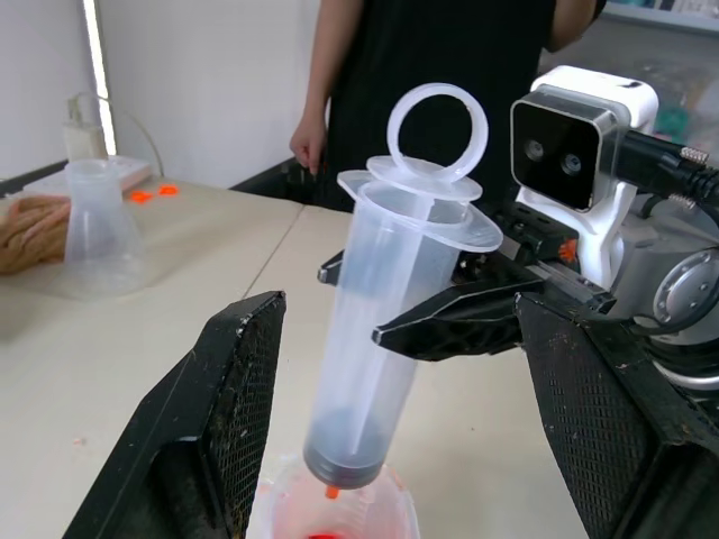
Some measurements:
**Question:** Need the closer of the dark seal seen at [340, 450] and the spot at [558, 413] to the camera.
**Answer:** The spot at [558, 413]

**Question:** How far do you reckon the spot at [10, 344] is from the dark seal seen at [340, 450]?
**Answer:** Approximately 35.9cm

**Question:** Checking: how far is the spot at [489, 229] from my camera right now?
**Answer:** Approximately 14.7cm

